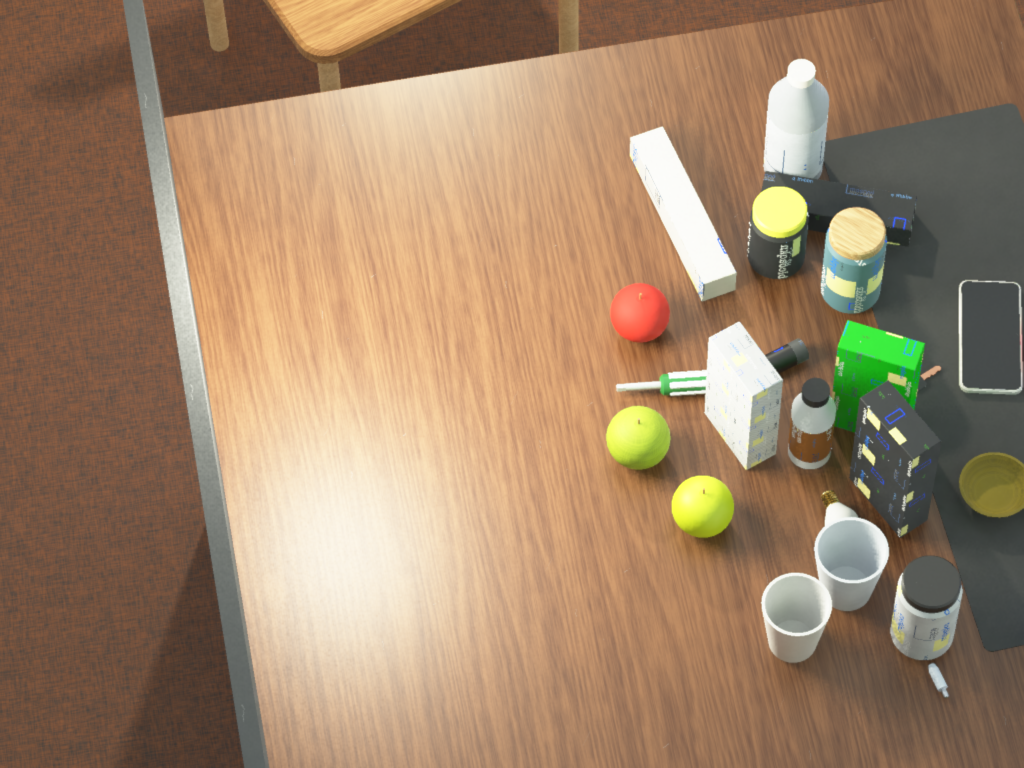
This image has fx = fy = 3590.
How far is the plug near (938, 679) from the cup near (850, 561)? I need it in m. Reply in plain English. Answer: Around 0.16 meters, point to point.
Would you say the box near (872, 368) sits under 6.7 meters away from the camera? Return a boolean. Answer: True
How far off is the plug near (938, 679) from whoever took this picture? I need it in m. Reply in plain English. Answer: Roughly 3.79 meters from the viewpoint.
Roughly how far is the box near (872, 368) from the phone near (990, 337) in the actual scene? I need it in m. Reply in plain English. Answer: Approximately 0.23 meters.
Okay, the spot at pixel (683, 381) versus the spot at pixel (95, 303): which one's closer to the camera? Reply in plain English. Answer: The spot at pixel (683, 381) is closest.
What is the depth value of the phone near (990, 337)? I need it in m. Reply in plain English. Answer: Estimated at 3.99 meters.
Camera distance of the cup near (850, 561)? I need it in m. Reply in plain English. Answer: 3.85 meters, roughly.
